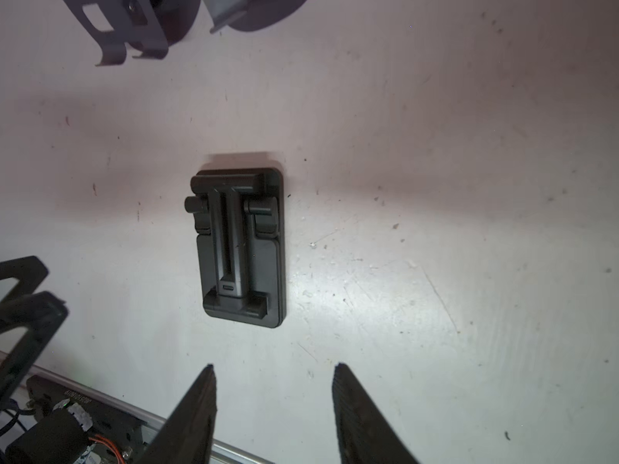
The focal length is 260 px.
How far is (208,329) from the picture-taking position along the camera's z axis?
9.15 inches

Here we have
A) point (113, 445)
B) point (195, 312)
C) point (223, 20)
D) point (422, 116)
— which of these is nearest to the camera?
point (223, 20)

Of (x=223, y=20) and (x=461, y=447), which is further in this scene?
(x=461, y=447)

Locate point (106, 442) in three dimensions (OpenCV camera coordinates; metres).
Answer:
(-0.246, 0.238, 0.285)

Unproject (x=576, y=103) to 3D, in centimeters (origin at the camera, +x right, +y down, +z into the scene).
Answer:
(13.1, -6.0, 14.8)

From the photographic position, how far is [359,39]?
0.526 ft

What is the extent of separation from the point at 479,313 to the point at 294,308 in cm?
12.3

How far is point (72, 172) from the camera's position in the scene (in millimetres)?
234

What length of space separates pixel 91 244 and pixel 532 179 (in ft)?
1.190

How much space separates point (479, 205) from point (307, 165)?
10.6cm

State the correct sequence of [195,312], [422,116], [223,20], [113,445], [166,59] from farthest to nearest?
[113,445]
[195,312]
[166,59]
[422,116]
[223,20]

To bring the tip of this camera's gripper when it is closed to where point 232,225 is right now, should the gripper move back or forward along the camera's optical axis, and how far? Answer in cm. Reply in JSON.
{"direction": "forward", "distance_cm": 8.5}

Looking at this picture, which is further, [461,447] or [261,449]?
[261,449]

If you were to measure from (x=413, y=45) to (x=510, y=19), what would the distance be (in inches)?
1.73

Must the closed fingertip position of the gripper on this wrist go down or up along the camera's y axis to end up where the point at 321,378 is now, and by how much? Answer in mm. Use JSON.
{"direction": "down", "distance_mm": 61}

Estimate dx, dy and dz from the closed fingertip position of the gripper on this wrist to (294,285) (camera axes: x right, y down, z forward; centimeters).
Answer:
(-0.2, -1.1, 11.1)

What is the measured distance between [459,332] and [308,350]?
0.350 ft

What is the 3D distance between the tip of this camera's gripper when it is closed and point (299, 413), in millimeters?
164

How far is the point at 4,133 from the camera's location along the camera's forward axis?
24.7cm

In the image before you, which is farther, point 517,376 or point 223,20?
point 517,376

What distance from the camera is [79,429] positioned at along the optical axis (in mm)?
284

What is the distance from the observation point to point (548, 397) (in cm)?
18.0

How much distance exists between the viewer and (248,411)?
240 mm

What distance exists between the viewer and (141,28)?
0.154m

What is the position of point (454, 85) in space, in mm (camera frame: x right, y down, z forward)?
(79, -76, 156)

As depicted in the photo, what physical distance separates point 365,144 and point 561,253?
121 mm

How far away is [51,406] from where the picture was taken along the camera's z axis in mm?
309
